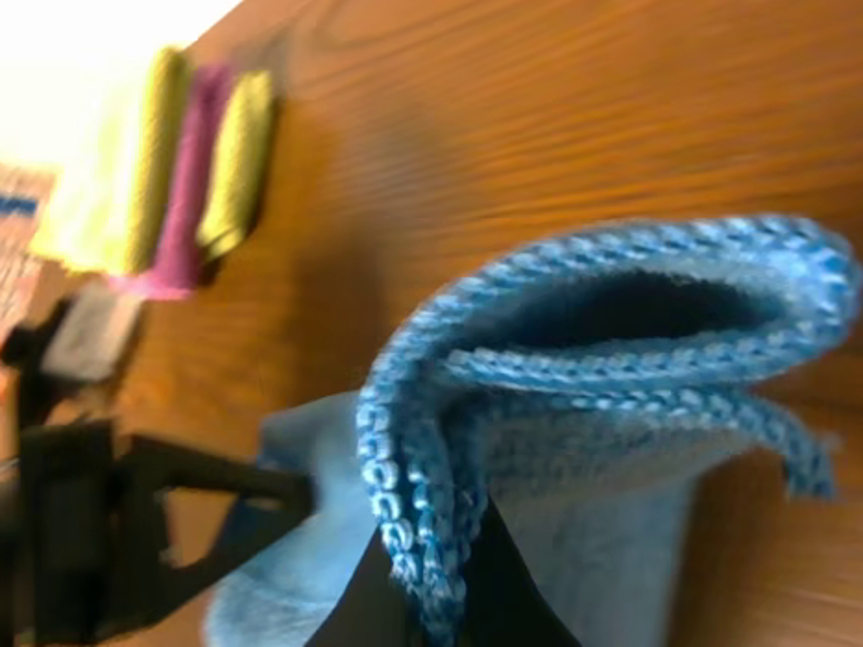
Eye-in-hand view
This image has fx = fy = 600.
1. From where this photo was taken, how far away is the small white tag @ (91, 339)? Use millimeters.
231
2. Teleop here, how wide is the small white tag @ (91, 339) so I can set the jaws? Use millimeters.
25
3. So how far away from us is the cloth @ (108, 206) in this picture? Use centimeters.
40.0
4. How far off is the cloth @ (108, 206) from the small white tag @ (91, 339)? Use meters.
0.206
